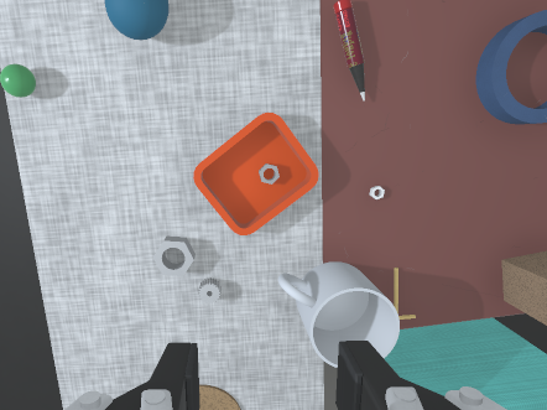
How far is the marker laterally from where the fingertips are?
right 0.10 m

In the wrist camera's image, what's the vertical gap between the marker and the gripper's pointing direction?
up 0.16 m

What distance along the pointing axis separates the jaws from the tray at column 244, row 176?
approximately 0.30 m

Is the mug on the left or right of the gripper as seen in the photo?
right

